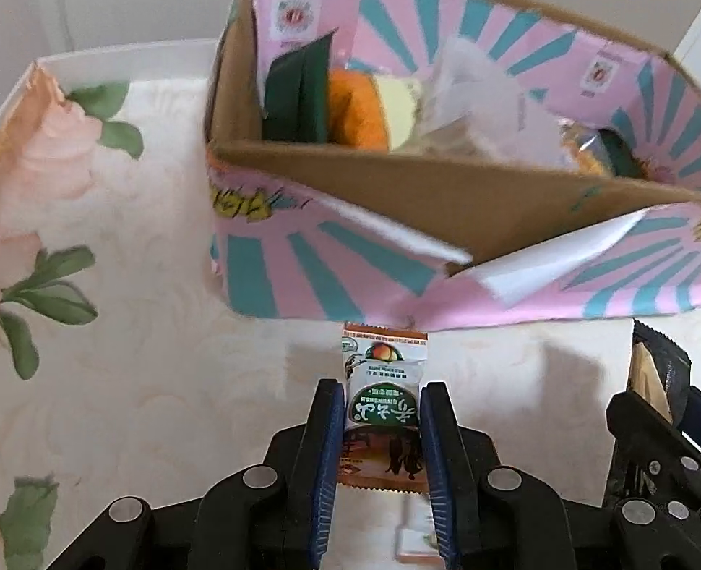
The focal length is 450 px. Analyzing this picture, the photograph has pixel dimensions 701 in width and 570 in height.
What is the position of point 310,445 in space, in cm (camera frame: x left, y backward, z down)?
(0.9, -9.3, 3.5)

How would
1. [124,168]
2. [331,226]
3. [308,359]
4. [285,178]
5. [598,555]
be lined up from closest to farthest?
[598,555] < [285,178] < [331,226] < [308,359] < [124,168]

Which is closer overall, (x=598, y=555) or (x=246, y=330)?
(x=598, y=555)

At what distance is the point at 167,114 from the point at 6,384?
0.20 meters

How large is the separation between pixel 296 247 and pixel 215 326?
0.225 ft

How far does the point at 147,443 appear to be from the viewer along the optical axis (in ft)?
0.54

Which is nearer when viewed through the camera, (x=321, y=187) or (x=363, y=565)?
(x=321, y=187)

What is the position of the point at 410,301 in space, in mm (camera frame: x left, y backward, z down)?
(-27, -196, 7)

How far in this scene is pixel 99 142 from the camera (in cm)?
24.8

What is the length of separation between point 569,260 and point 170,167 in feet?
0.72

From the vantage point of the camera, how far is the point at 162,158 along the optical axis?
24.7cm

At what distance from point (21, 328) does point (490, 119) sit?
0.25 meters

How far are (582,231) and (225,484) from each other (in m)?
0.14

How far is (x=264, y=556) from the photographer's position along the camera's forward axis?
6.7cm

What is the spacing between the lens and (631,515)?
6.0 centimetres

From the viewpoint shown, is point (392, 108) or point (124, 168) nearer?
point (392, 108)

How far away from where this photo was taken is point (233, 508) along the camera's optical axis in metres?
0.07

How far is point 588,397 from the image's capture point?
204 millimetres

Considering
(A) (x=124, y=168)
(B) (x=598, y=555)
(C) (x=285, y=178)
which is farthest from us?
(A) (x=124, y=168)

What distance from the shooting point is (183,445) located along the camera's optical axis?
168 mm

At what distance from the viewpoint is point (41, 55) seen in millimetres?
840

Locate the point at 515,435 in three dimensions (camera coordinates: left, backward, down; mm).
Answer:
(-76, -190, 71)

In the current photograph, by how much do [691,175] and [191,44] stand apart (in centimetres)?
36.6
